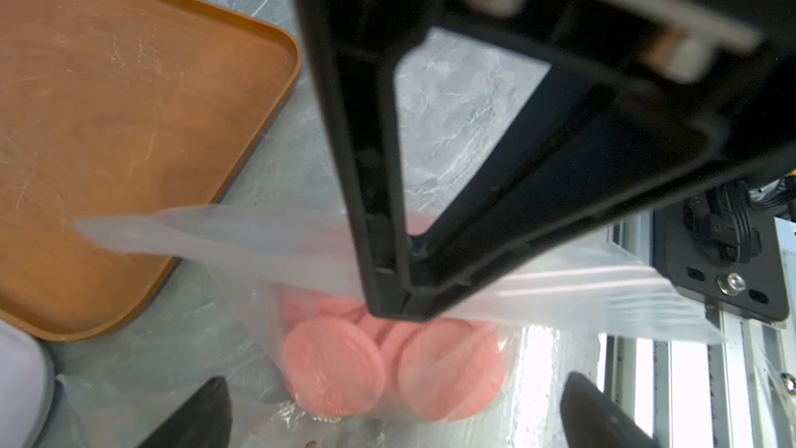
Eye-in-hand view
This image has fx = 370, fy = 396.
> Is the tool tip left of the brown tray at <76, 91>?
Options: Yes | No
No
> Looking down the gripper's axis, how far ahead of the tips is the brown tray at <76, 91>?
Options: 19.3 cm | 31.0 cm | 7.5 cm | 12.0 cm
19.3 cm
